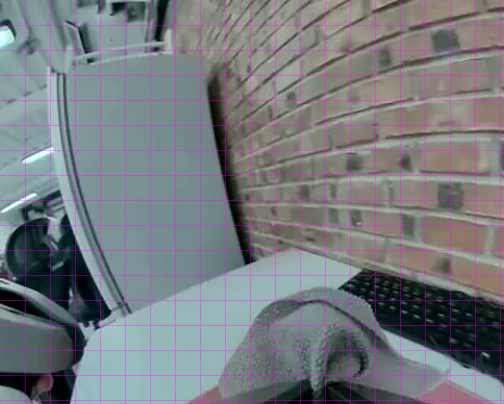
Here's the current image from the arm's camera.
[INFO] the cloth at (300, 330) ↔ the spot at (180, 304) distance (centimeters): 44.3
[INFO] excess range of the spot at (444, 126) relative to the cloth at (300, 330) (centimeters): 14.2
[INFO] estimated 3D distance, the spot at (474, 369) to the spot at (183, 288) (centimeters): 88.4
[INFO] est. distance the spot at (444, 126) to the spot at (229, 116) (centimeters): 78.3
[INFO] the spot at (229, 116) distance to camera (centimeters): 90.5
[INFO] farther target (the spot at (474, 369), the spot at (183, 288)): spot at (183, 288)
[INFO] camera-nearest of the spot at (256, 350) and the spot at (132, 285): spot at (256, 350)
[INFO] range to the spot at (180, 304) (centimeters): 46.2
